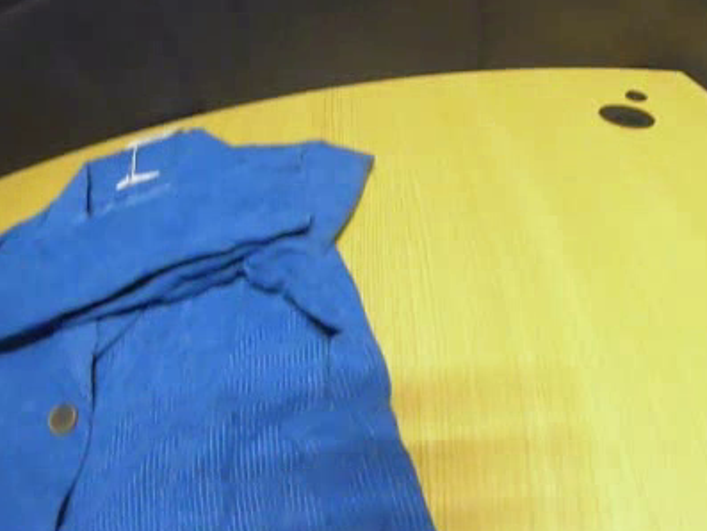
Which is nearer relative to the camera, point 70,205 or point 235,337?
point 235,337

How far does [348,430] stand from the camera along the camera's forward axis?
0.889 ft

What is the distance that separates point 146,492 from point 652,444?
0.838 feet

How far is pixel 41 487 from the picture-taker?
0.820 feet

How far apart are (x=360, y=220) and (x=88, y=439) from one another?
0.26 m

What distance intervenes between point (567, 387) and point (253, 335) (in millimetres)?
186

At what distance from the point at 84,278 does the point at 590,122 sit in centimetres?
48.6

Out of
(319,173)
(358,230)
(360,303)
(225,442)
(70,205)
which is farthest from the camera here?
(70,205)

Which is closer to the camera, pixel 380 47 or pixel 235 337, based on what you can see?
pixel 235 337

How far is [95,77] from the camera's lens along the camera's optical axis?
61.3 centimetres

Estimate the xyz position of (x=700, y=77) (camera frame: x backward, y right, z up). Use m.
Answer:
(-0.600, 0.441, 0.308)

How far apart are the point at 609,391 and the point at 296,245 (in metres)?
0.23

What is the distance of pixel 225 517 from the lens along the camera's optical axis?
0.766 feet

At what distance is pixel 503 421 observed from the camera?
10.56 inches

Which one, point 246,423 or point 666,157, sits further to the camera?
point 666,157

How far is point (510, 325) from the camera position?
0.32m

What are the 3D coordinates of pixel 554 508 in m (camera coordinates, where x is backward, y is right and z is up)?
(-0.224, 0.095, -0.117)

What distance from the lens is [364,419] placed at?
10.87 inches

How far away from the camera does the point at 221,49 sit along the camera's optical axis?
1.983ft

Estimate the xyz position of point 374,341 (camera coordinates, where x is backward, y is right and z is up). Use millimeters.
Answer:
(-318, 12, -48)

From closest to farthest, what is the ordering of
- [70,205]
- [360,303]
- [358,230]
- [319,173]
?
[360,303]
[358,230]
[319,173]
[70,205]

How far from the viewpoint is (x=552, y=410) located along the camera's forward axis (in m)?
0.27

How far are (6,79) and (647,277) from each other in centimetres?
70.9
